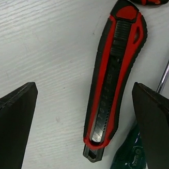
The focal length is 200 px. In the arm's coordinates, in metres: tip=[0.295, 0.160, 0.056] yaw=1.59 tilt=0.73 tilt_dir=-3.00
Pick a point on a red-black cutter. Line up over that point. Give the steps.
Red-black cutter: at (113, 86)
Spot straight below the gripper: (90, 72)
Error right in the image ≈ 0.024 m
Error up in the image ≈ -0.009 m
Image right, in the arm's axes = (cos(yaw), sin(yaw)) = (cos(1.59), sin(1.59)) = (-0.019, 1.000)
Image up, in the arm's axes = (-sin(yaw), cos(yaw)) = (-1.000, -0.019)
Move = error right × image right + error up × image up = 0.024 × (-0.019, 1.000) + (-0.009) × (-1.000, -0.019) = (0.009, 0.024) m
Goal = tip + move = (0.295, 0.160) + (0.009, 0.024) = (0.304, 0.184) m
Length of the move = √(0.009² + 0.024²) = 0.026 m
Lined up already (within 0.02 m)? 0.026 ≥ 0.02, so no
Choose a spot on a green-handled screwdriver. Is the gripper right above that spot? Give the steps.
Green-handled screwdriver: at (126, 168)
Spot straight below the gripper: (90, 72)
Error right in the image ≈ 0.037 m
Error up in the image ≈ -0.089 m
Image right, in the arm's axes = (cos(yaw), sin(yaw)) = (cos(1.59), sin(1.59)) = (-0.019, 1.000)
Image up, in the arm's axes = (-sin(yaw), cos(yaw)) = (-1.000, -0.019)
Move = error right × image right + error up × image up = 0.037 × (-0.019, 1.000) + (-0.089) × (-1.000, -0.019) = (0.088, 0.039) m
Goal = tip + move = (0.295, 0.160) + (0.088, 0.039) = (0.383, 0.199) m
Length of the move = √(0.088² + 0.039²) = 0.096 m
Lined up (within 0.02 m)? 0.096 ≥ 0.02, so no
